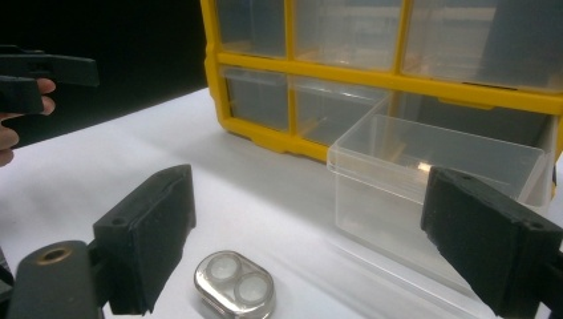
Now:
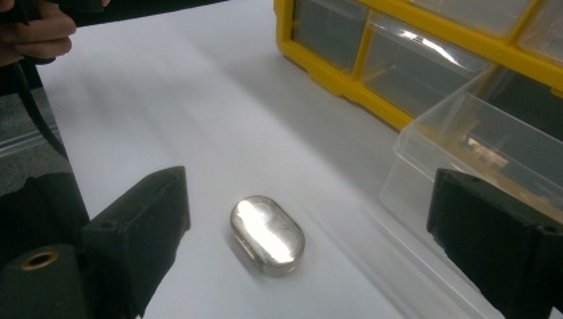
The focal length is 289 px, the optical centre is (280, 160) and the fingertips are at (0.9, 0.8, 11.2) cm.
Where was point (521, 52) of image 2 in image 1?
[406, 77]
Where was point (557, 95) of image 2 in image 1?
[445, 102]
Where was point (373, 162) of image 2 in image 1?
[327, 200]
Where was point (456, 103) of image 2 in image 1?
[372, 125]
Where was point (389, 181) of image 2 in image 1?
[338, 205]
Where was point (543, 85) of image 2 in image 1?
[432, 97]
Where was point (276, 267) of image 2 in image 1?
[249, 316]
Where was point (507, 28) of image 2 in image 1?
[390, 64]
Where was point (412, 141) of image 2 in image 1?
[343, 157]
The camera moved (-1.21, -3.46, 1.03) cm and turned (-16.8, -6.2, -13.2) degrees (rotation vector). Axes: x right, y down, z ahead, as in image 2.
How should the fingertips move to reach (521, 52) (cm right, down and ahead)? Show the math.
In image 1: (406, 77)
Lens distortion: small
With the camera's turn undone = (406, 77) rotated by (16.8, 6.2, 13.2) degrees = (495, 9)
Parallax in y = 9 - 52 = -43 px
Pixels from centre = 9 - 160 = -151 px
Depth = (focal length * move down - pixels from centre * move ahead) / parallax = (289 * (-3.46) - (-151) * 1.03) / (-43) = (-999.94 - (-155.53)) / (-43) = -844.41 / (-43) = 19.6 cm
Right of the camera: about 16.5 cm
Down from the camera: about -7.4 cm
From the fingertips = (right, down, depth) - fingertips = (16.5, -7.4, 19.6) - (0.9, 0.8, 11.2) = (15.6, -8.2, 8.4) cm
If I closed now, would that point be between the fingertips? no
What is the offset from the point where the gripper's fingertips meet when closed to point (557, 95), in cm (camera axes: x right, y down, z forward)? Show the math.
In image 1: (445, 102)
Lens distortion: small
With the camera's turn undone = (445, 102) rotated by (16.8, 6.2, 13.2) degrees = (529, 50)
Parallax in y = 50 - 95 = -45 px
Pixels from centre = 50 - 160 = -110 px
Depth = (focal length * move down - pixels from centre * move ahead) / parallax = (289 * (-3.46) - (-110) * 1.03) / (-45) = (-999.94 - (-113.3)) / (-45) = -886.64 / (-45) = 19.7 cm
Right of the camera = (x - centre x) * depth / focal length = (557 - 280) * 19.7 / 289 = 18.9 cm
Down from the camera = (y - centre y) * depth / focal length = (95 - 160) * 19.7 / 289 = -4.4 cm
From the fingertips = (right, down, depth) - fingertips = (18.9, -4.4, 19.7) - (0.9, 0.8, 11.2) = (18.0, -5.2, 8.5) cm
If I closed now, would that point be between the fingertips? no
